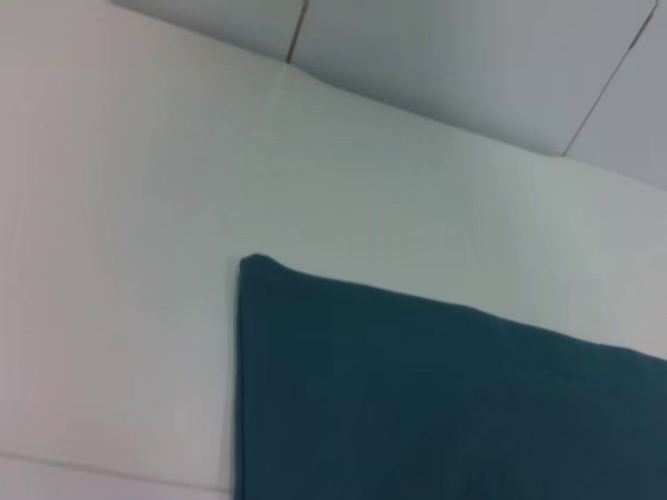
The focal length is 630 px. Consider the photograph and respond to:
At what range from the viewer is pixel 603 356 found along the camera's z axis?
0.49m

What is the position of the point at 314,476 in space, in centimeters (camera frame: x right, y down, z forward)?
(-0.6, 10.9, 31.3)

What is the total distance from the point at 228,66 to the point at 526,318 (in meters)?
0.40

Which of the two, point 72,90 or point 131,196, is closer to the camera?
point 131,196

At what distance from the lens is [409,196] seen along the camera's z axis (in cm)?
59.2

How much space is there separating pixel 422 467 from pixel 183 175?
27.9 cm

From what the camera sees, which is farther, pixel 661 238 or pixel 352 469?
pixel 661 238

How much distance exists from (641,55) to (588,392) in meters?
0.48

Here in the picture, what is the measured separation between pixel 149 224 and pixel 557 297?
337mm

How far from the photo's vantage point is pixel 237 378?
1.139 feet

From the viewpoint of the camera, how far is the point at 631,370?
0.49m

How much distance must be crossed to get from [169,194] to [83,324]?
0.479ft

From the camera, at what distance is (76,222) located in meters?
0.40

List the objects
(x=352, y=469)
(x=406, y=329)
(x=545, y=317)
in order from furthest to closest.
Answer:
(x=545, y=317) → (x=406, y=329) → (x=352, y=469)

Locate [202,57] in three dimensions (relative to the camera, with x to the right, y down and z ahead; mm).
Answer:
(-129, -206, 668)

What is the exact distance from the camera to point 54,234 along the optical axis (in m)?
0.39

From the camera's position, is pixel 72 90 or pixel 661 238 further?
pixel 661 238

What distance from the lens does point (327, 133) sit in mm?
636

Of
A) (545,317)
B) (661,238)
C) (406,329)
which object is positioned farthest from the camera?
(661,238)

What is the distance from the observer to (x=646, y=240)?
0.70 metres

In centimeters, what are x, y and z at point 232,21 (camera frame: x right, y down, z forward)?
(-10.3, -25.9, 70.9)

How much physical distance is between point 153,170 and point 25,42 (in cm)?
19.8

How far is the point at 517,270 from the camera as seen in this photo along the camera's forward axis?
1.809ft
